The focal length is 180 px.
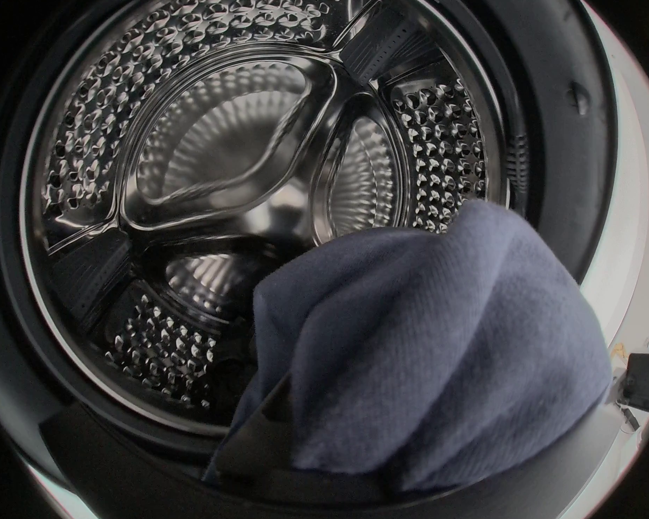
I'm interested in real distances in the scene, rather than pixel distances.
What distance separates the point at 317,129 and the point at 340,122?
4.4cm

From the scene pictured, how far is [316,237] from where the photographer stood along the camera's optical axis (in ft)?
0.890

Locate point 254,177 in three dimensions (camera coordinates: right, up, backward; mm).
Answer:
(-88, 103, -209)

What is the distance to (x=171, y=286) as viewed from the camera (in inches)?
9.76

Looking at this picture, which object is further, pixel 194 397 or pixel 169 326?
pixel 169 326

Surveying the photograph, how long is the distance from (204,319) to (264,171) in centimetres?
28.2

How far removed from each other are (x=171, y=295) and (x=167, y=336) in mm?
72

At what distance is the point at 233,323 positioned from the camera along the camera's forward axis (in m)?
0.308

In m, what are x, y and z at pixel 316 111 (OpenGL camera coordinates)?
(-0.011, 0.202, -0.206)

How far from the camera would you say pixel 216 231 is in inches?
9.00

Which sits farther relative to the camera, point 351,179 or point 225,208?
point 351,179

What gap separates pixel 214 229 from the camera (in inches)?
8.89

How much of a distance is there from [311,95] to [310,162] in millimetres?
100

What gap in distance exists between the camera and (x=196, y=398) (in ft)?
0.580

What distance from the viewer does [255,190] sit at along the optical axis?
215mm

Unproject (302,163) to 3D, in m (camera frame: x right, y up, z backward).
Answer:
(-0.029, 0.125, -0.220)

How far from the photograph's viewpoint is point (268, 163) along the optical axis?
208 millimetres

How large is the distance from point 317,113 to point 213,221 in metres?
0.203

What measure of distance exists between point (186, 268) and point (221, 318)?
11.4 centimetres

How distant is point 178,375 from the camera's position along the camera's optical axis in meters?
0.183

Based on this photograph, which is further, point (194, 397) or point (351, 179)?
point (351, 179)
